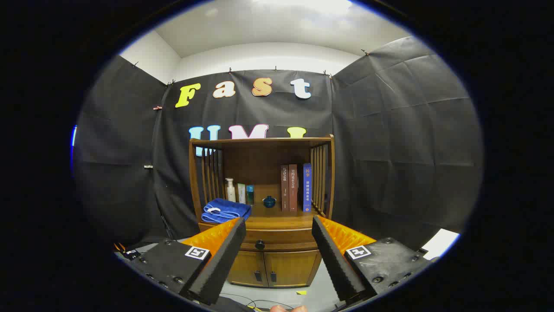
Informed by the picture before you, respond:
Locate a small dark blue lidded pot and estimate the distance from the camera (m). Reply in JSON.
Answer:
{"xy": [269, 201], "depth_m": 0.714}

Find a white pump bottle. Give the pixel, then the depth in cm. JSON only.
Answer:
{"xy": [230, 190], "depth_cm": 71.6}

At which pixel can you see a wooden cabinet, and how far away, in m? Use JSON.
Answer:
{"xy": [264, 242], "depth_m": 0.453}

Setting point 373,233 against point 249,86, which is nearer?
point 373,233

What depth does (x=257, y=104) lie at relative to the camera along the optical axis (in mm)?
1234

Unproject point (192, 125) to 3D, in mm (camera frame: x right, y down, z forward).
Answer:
(-848, -400, 1143)

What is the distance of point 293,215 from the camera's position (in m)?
0.608

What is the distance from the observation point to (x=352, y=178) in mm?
1032

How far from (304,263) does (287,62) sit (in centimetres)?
207.1

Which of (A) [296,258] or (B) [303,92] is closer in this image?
(A) [296,258]

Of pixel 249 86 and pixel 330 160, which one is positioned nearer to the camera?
pixel 330 160

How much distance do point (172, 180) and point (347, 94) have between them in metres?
1.914

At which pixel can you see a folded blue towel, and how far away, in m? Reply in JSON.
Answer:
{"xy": [225, 210], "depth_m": 0.534}

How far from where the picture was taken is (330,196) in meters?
0.475

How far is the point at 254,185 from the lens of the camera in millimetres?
830

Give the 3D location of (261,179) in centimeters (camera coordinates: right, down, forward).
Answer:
(-11.2, 12.0, 83.2)

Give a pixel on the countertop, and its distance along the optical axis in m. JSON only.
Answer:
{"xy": [277, 221], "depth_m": 0.547}

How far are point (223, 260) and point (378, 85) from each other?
49.42 inches

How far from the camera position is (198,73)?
118.9 centimetres

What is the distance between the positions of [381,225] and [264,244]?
77.3 centimetres

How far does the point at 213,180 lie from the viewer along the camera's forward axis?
2.209 feet

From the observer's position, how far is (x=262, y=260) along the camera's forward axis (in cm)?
45.6
